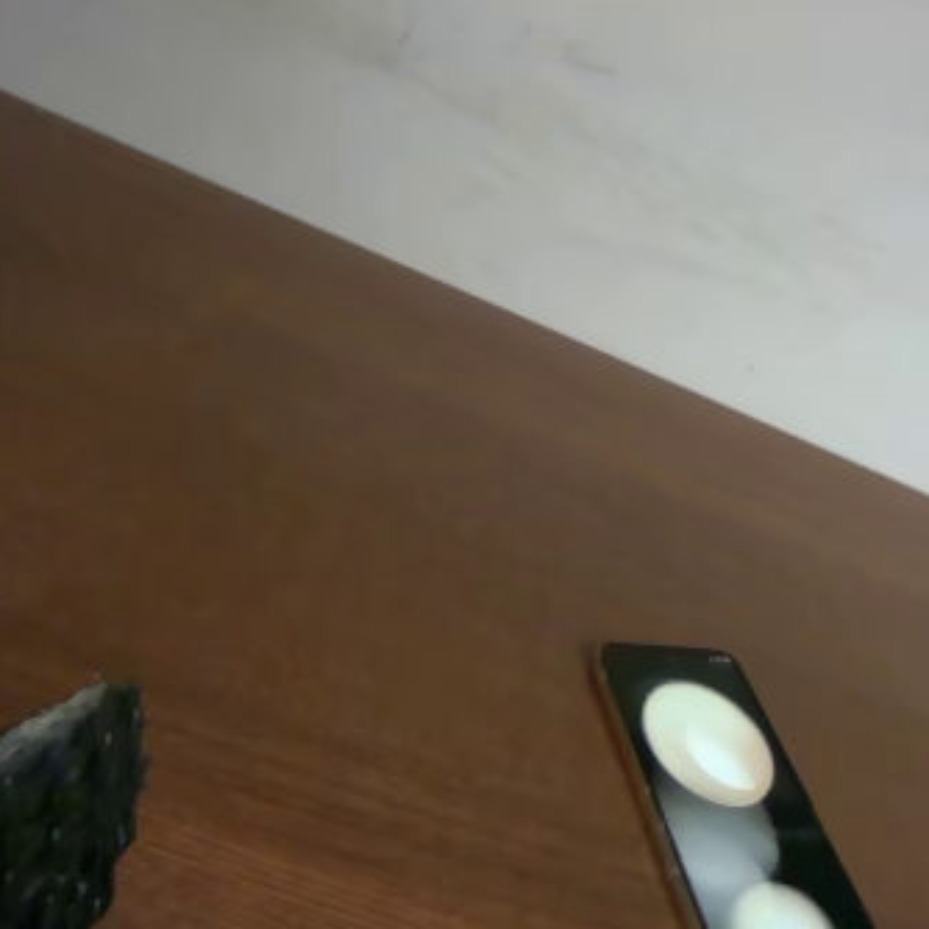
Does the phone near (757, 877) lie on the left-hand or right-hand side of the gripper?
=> right
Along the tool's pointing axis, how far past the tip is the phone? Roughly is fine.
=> approximately 0.14m
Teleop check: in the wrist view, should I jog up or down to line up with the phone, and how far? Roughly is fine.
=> 0.20m down
